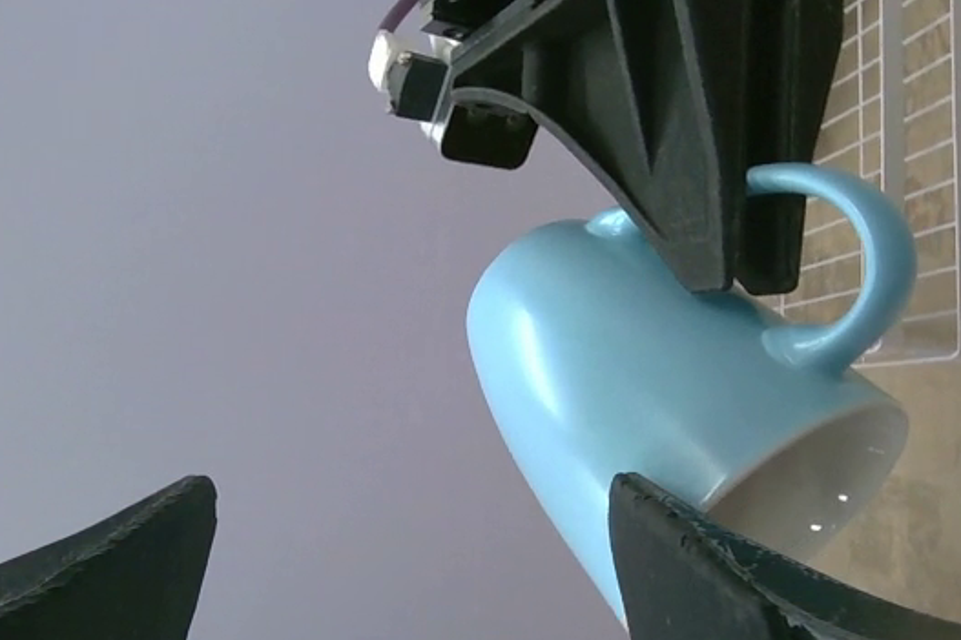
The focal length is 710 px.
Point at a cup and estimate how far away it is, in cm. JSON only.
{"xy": [661, 391], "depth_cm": 15.3}
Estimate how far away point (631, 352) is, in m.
0.162
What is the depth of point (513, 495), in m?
0.723
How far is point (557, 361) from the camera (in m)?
0.173
